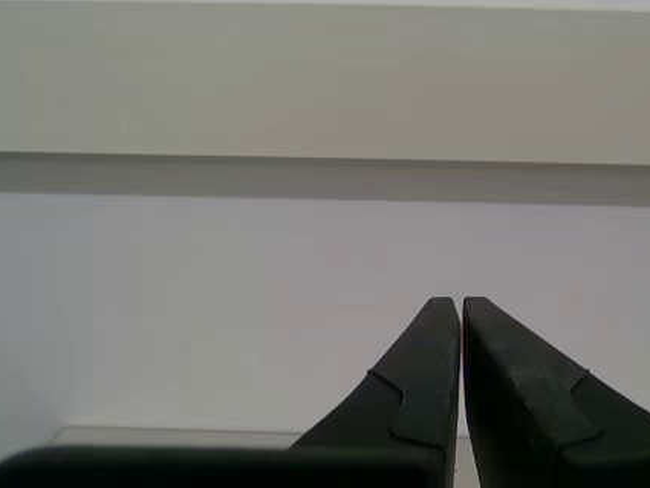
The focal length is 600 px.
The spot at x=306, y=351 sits 0.584m from the camera.
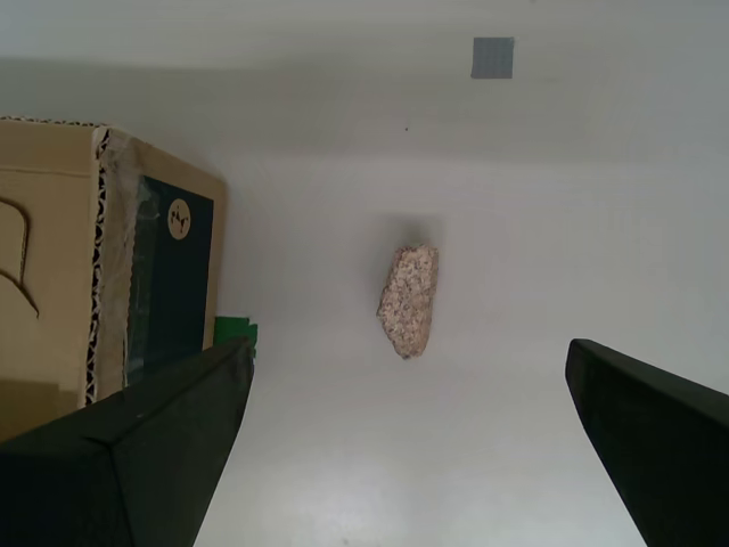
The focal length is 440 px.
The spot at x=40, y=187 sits 0.292m from the camera.
